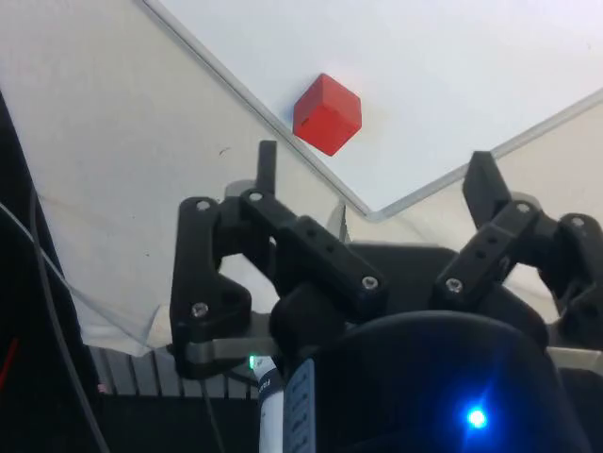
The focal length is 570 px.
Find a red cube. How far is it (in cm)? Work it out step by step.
Position in the image: (327, 117)
Opposite edges: (308, 143), (346, 89)
Span in pixels = √((346 − 308)² + (143 − 89)²) = 66 px
True span ≈ 6.7 cm
Depth = focal length × true span ÷ span in pixels = 570 × 6.7 ÷ 66 = 57.9 cm
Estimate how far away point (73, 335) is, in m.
0.930
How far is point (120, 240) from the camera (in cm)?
76.2
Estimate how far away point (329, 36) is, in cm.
54.5
